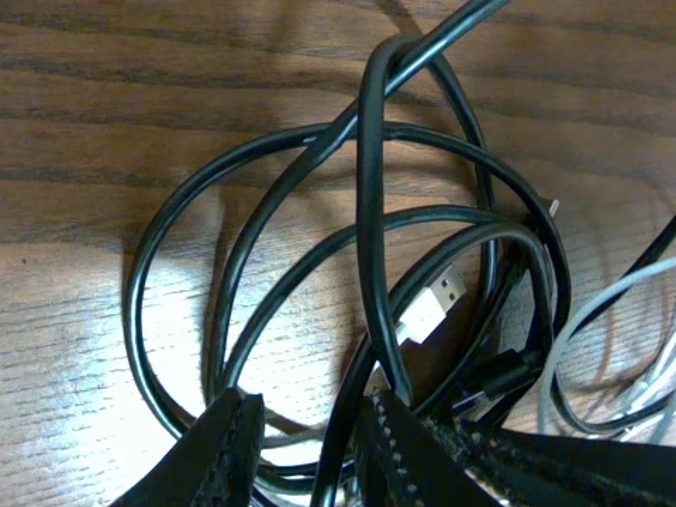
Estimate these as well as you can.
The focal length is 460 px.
(1) delta depth the surface at (555, 293) vs the surface at (266, 361)?
Solution: About 1.5 inches
